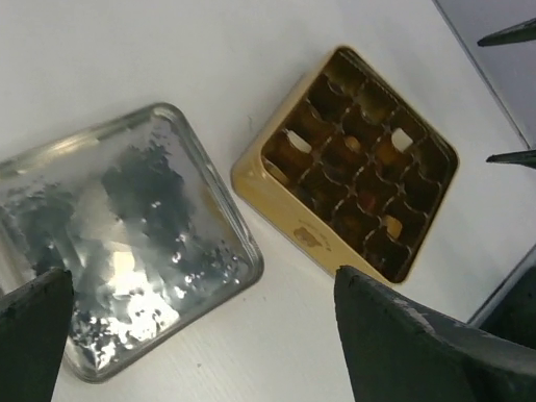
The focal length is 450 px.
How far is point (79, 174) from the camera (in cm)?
37.0
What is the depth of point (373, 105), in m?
0.467
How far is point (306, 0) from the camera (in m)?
0.514
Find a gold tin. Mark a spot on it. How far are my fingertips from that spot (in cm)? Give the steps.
Where the fingertips would meet: at (202, 274), depth: about 14.9 cm
Gold tin: at (346, 169), depth: about 42.7 cm
Ahead = object depth - fingertip depth = 42.7 - 14.9 = 27.8 cm
Right of the fingertips: about 13.3 cm
Down from the fingertips: about -6.5 cm
Total distance = sqrt(ahead^2 + right^2 + down^2) = sqrt(27.8^2 + 13.3^2 + (-6.5)^2) = 31.5 cm
